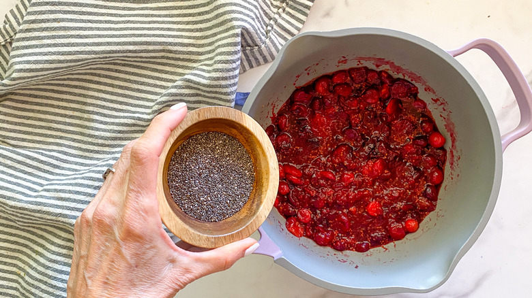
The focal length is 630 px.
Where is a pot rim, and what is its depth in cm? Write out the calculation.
Pixel: (490, 119)
Edges: (367, 27), (428, 290)
Apparent span = sqrt((428 - 367)**2 + (290 - 27)**2) = 270 px
Physical span ~ 20.1 cm
Distance = focal length * physical span / apparent span = 630 * 20.1 / 270 = 46.9 cm
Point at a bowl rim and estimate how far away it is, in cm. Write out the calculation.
Pixel: (267, 190)
Edges: (201, 246), (235, 110)
Apparent span = sqrt((235 - 201)**2 + (246 - 110)**2) = 140 px
Physical span ~ 10.0 cm
Distance = focal length * physical span / apparent span = 630 * 10.0 / 140 = 45.0 cm
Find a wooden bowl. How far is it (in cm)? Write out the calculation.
Pixel: (258, 192)
Edges: (207, 247), (236, 109)
Apparent span = sqrt((236 - 207)**2 + (247 - 109)**2) = 141 px
Physical span ~ 10.1 cm
Distance = focal length * physical span / apparent span = 630 * 10.1 / 141 = 45.1 cm
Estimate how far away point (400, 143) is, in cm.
54.0
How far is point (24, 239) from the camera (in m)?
0.52
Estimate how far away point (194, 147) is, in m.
0.47
